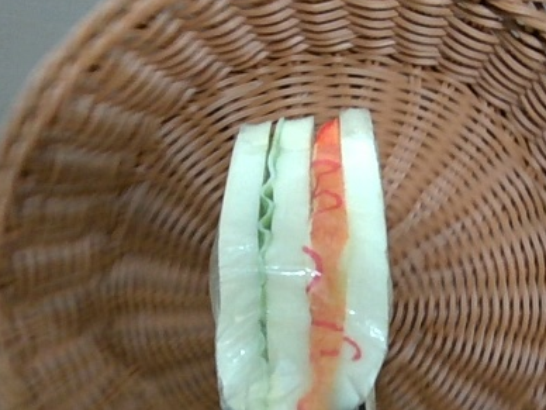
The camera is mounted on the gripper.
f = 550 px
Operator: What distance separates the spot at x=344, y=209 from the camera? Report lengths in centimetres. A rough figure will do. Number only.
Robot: 16
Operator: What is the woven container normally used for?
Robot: Holding or carrying things
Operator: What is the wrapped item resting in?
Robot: It is resting in a brown woven wicker basket.
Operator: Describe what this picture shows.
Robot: A layered, plastic-wrapped toy or real sandwich with pale bread, a wavy green layer and an orange-red layer sits in a round brown wicker basket.
